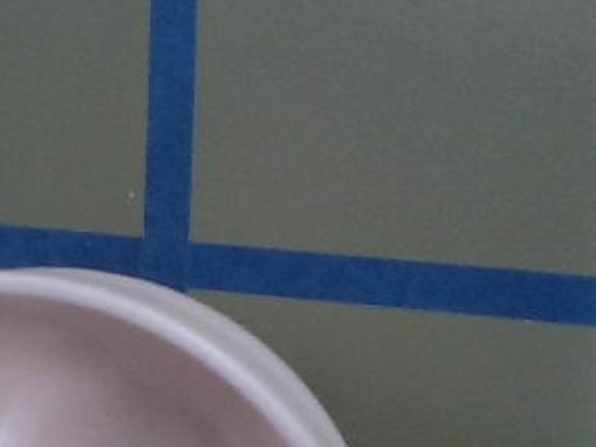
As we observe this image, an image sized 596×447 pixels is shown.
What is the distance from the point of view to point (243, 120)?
0.198 metres

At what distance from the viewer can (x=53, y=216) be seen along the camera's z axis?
8.16 inches

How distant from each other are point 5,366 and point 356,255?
0.241ft

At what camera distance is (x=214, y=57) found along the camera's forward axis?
19.7cm

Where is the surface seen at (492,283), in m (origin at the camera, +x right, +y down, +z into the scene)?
(0.039, 0.012, 0.194)

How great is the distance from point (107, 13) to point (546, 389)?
0.387 ft

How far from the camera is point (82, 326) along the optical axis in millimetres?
192

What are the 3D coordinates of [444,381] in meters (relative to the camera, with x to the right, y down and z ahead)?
(0.030, 0.032, 0.199)

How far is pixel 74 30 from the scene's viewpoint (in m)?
0.200

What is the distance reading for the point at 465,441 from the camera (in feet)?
0.656

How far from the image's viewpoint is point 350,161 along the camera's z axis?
7.69 inches

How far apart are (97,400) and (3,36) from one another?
7.9 cm

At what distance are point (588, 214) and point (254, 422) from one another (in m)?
0.078

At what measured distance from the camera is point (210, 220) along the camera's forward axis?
202 millimetres

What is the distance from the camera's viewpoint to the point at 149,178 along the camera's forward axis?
0.665 feet

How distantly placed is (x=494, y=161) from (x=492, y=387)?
4.6cm

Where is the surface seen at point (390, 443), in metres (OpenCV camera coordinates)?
(0.019, 0.045, 0.203)

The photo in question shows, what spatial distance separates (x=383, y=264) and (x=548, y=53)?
0.053 m
